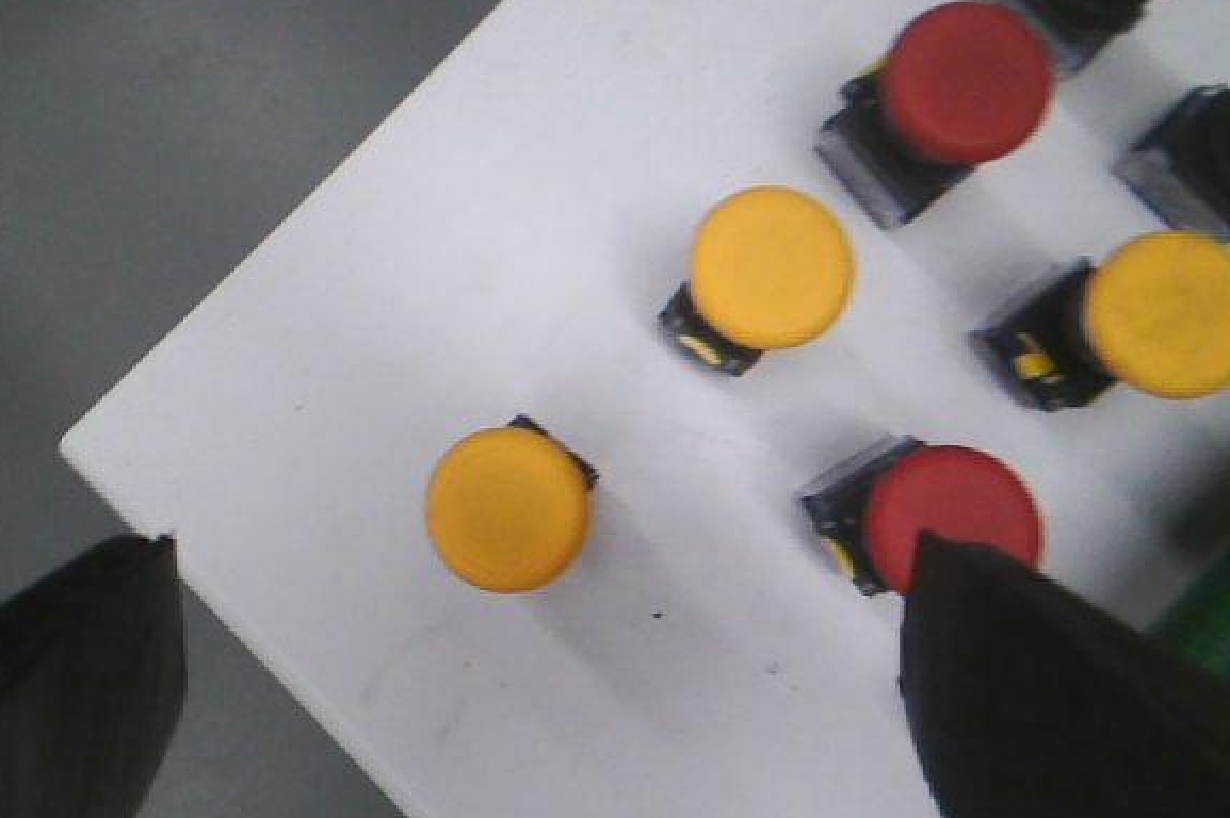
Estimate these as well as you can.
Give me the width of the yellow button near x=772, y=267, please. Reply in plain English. 0.04 m wide.
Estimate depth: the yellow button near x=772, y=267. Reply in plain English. I'd estimate 0.24 m.
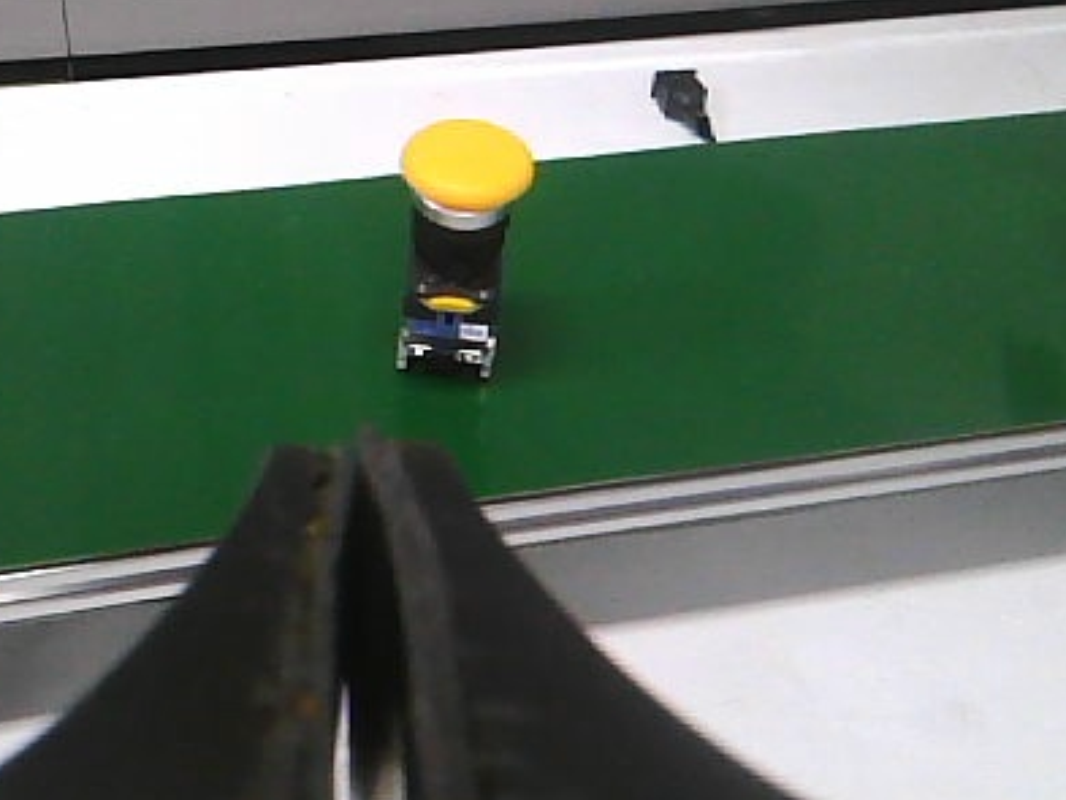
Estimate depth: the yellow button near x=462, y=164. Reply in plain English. I'd estimate 0.37 m.
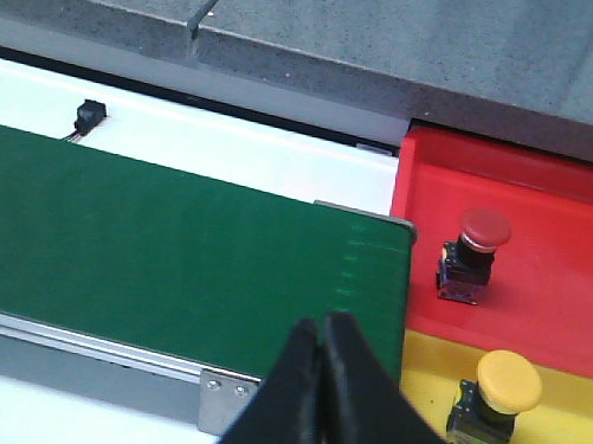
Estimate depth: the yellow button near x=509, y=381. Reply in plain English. I'd estimate 0.34 m.
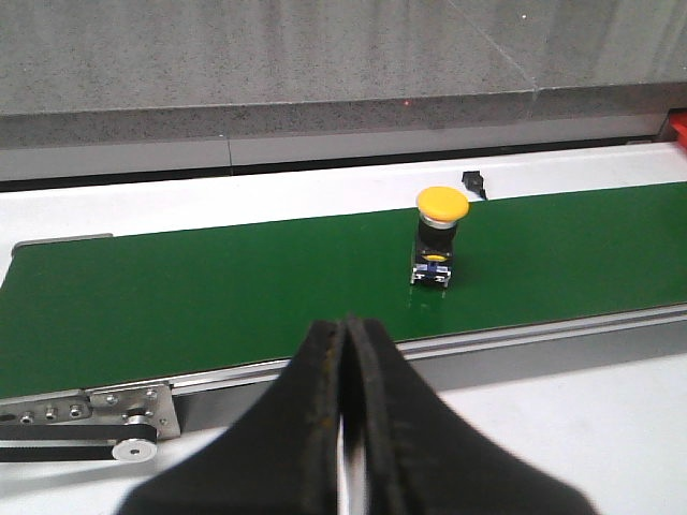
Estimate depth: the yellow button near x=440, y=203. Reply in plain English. I'd estimate 0.37 m.
